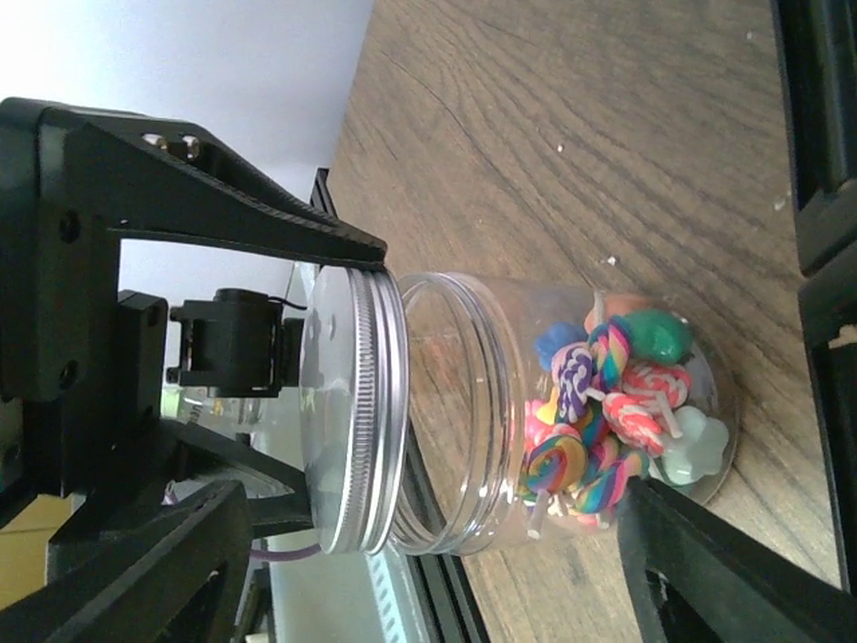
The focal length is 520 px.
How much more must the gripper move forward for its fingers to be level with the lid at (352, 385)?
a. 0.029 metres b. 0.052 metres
a

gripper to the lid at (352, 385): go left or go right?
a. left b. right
a

